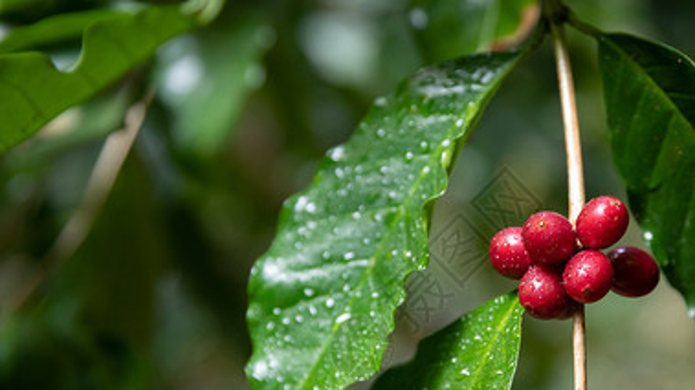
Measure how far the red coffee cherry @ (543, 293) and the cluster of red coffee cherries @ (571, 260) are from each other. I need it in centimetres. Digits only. 1.1
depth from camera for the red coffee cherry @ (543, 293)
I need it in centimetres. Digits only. 30.3
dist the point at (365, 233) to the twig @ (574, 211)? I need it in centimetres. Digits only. 5.9
